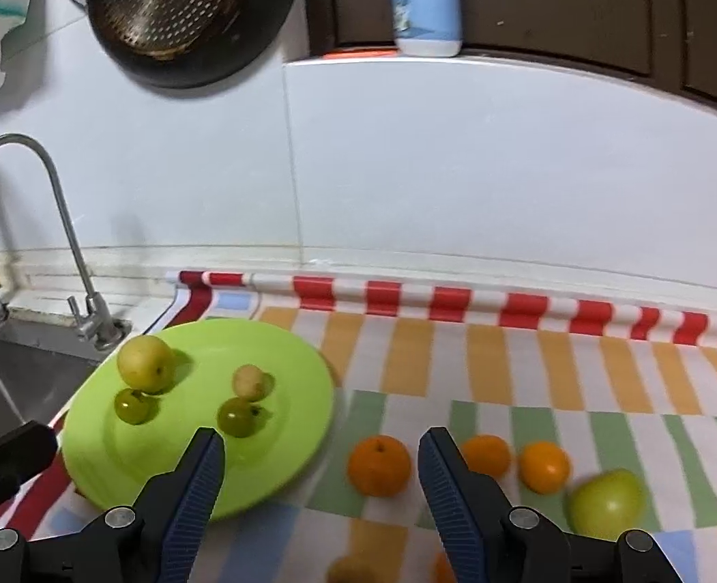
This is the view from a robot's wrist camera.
[request] Looking from the camera, how much further away is point x=559, y=377 than point x=51, y=433, in centimeters?
[reply] 23.0 centimeters.
[request] Tell me how far into the scene point x=567, y=320 sits, measured from the camera. (in centimeters)
[reply] 38.5 centimeters.
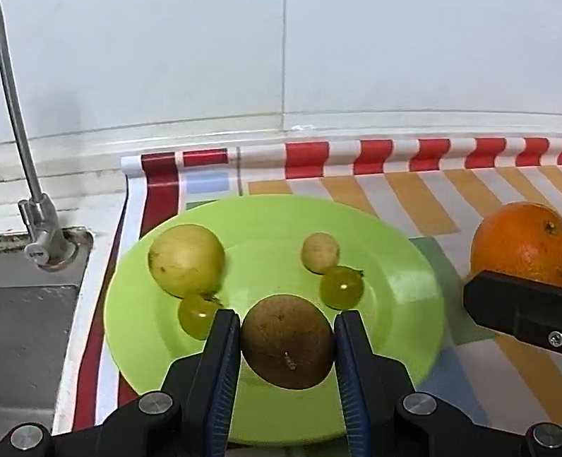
[request] Tell me how far into the scene point x=116, y=313 sits, measured from the camera. (in centimeters)
[reply] 25.6 centimeters.
